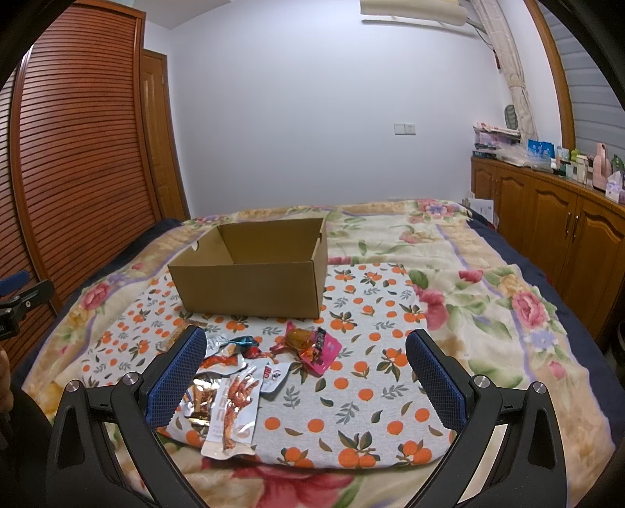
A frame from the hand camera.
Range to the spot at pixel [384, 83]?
Somewhere near 55.9 inches.
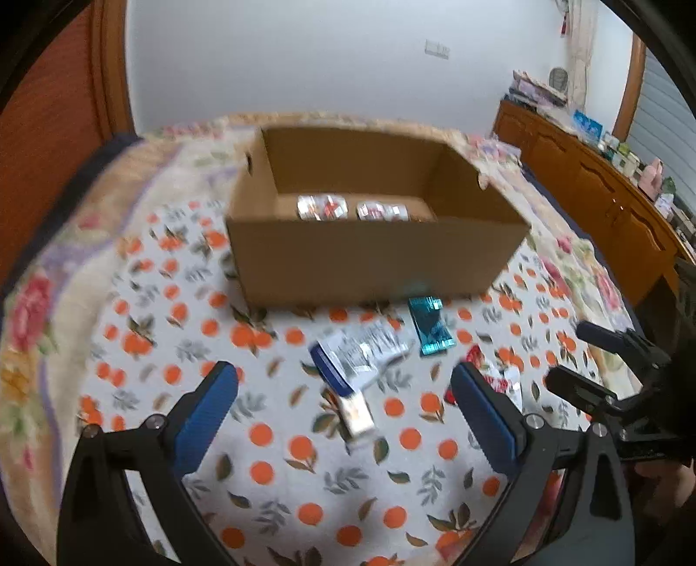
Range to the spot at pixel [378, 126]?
Somewhere near 31.1 inches.
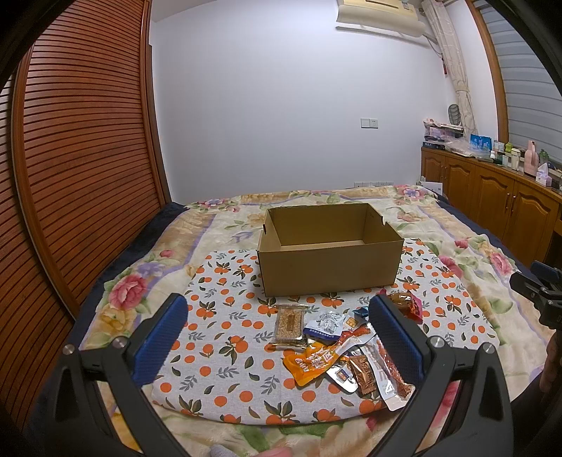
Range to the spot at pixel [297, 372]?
Somewhere near 11.5 inches.
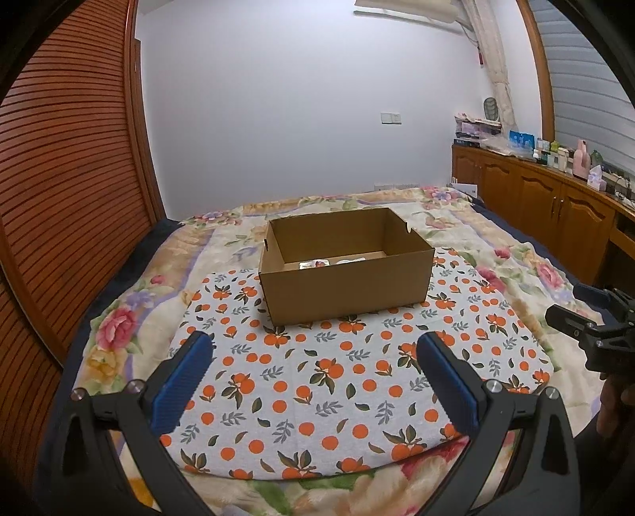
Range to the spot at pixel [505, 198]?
Somewhere near 49.4 inches.
